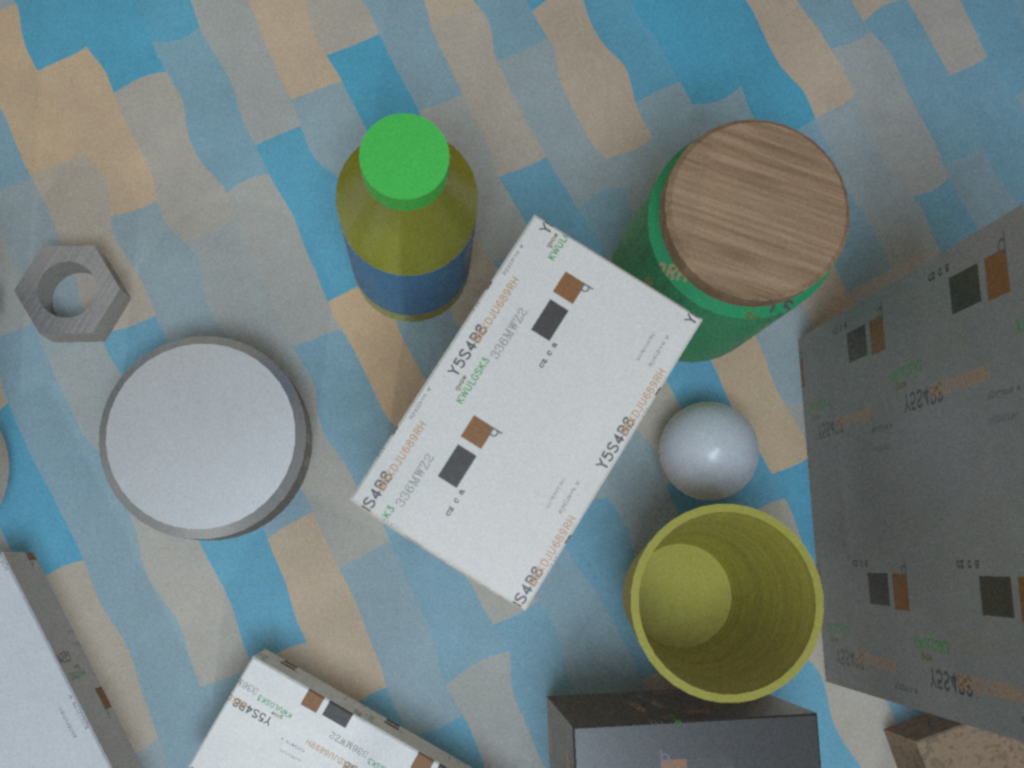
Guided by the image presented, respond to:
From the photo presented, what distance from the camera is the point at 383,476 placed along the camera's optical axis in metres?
0.354

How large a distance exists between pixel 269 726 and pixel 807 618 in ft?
0.703

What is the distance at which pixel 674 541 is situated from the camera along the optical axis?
1.685 ft

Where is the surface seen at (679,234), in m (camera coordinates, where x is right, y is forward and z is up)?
(0.060, 0.421, 0.053)

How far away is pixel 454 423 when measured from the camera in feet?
1.175

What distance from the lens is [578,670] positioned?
1.699 ft

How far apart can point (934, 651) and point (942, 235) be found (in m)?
0.229

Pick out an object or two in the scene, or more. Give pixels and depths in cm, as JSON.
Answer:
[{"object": "ball", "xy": [709, 451], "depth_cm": 49.3}, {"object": "cup", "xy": [725, 603], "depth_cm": 52.3}]

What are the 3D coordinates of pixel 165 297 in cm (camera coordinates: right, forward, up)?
(-15.5, 53.0, 3.9)

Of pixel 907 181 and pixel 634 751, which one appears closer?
pixel 634 751

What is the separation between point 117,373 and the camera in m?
0.523

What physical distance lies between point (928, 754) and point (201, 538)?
1.023 feet

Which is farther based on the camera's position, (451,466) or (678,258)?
(678,258)

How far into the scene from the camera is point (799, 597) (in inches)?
17.94

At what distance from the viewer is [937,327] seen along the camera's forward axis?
39.7 centimetres

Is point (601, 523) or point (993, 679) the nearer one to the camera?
point (993, 679)

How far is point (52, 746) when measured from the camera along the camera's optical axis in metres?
0.462

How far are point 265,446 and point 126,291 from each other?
104 mm
